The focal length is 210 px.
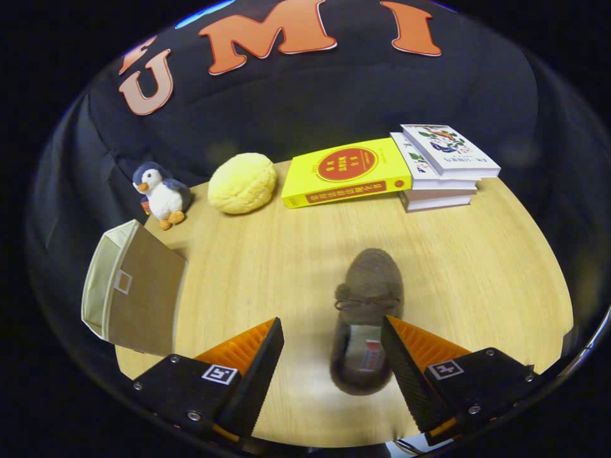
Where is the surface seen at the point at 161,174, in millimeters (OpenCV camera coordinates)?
(-417, -180, 475)

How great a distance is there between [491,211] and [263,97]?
66.0cm

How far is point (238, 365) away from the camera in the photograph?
8.1 cm

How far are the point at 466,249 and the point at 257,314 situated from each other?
0.380m

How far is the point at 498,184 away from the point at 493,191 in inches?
1.85

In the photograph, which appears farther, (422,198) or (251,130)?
(251,130)

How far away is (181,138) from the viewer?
0.600 metres

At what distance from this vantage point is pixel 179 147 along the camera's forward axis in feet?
2.073

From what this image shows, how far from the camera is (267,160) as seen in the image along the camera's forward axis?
452 millimetres

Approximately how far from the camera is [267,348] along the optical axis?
10.4 centimetres

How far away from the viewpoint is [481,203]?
1.074 ft

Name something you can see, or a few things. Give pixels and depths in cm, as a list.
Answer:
- brown shoe (365,318): 19.9 cm

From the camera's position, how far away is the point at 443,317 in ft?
0.746

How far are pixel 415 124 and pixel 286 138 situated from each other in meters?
0.396

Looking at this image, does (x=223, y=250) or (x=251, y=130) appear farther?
(x=251, y=130)

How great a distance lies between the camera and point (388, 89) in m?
0.404

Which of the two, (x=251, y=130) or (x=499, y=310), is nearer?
(x=499, y=310)

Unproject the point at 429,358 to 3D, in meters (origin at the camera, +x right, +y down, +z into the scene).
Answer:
(0.061, 0.075, 0.071)
